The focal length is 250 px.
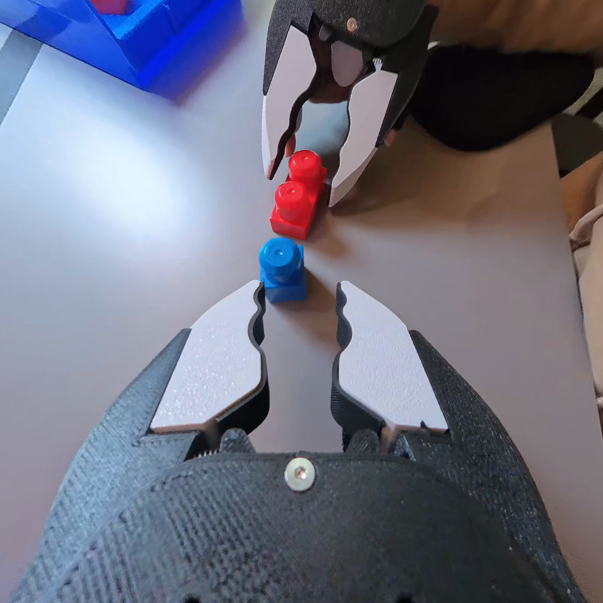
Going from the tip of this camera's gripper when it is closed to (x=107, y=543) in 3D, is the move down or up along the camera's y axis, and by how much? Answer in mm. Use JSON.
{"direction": "down", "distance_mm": 48}

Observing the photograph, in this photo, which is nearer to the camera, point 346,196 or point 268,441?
point 268,441

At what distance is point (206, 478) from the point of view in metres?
0.049

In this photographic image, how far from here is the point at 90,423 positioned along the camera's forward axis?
187 millimetres

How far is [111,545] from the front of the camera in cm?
4.1

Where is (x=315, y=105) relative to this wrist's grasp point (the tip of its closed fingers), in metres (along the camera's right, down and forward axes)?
(0.015, -0.197, 0.122)

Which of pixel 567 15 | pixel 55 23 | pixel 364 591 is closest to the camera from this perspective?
pixel 364 591

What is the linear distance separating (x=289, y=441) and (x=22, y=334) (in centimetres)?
23.2

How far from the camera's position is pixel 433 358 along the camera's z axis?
0.269 ft

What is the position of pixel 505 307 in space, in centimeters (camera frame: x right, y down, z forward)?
(16.5, 0.5, 20.5)

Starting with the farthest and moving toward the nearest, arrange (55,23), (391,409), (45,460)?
(55,23) > (45,460) > (391,409)

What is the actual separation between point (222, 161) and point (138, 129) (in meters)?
0.101

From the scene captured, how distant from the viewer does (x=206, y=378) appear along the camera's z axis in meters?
0.074

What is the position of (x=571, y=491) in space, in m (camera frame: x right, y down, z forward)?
(0.181, 0.128, 0.169)

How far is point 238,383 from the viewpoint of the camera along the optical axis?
0.073m

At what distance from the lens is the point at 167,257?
0.731ft

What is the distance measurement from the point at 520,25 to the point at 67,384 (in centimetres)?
48.6

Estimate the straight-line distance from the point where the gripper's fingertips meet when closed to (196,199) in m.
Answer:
0.162

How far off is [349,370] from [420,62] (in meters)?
0.198

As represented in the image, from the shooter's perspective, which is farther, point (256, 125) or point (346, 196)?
point (256, 125)

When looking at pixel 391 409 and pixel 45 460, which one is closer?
pixel 391 409

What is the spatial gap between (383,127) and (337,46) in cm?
6.4

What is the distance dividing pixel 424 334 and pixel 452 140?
0.625ft

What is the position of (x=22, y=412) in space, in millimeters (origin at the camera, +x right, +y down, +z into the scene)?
(-209, 83, 190)

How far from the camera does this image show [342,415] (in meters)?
0.074

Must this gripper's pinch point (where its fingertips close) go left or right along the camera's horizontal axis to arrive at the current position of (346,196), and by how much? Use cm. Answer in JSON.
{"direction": "right", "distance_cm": 4.2}

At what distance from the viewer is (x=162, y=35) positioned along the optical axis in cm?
25.1
